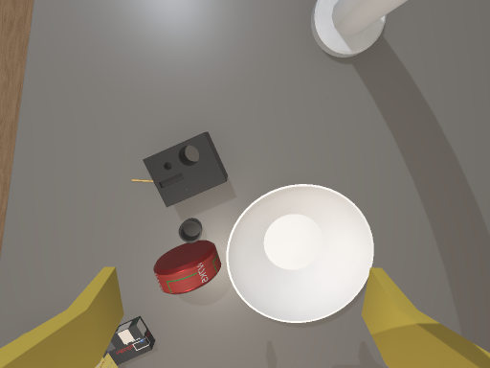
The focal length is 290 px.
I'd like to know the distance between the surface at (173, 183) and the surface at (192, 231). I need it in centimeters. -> 9.0 centimetres
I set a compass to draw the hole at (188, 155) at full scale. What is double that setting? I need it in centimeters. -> 2.5 centimetres
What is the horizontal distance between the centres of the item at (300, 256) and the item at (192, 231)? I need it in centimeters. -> 15.0 centimetres
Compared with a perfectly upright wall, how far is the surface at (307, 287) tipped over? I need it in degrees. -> 49°
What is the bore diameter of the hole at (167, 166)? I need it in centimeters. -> 1.0 centimetres
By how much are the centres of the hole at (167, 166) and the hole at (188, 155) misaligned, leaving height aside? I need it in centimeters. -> 2.9 centimetres
